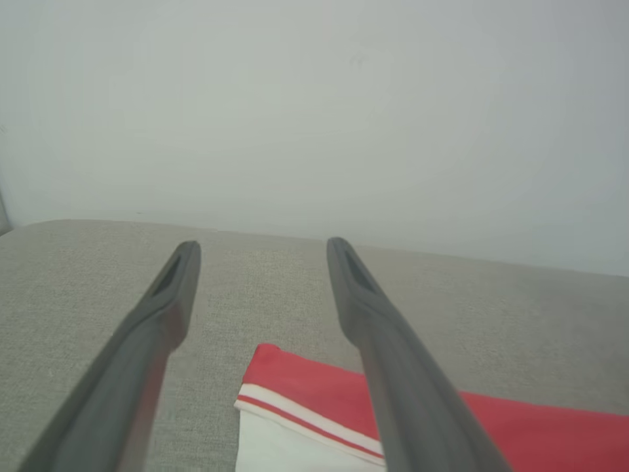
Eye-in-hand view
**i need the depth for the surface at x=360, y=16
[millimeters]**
486mm

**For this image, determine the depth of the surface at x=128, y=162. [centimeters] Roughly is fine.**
56cm

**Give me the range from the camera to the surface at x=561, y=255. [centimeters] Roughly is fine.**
75cm

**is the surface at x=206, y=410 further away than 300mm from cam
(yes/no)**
no

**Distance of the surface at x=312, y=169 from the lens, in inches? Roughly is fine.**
24in

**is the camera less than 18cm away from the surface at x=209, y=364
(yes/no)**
no

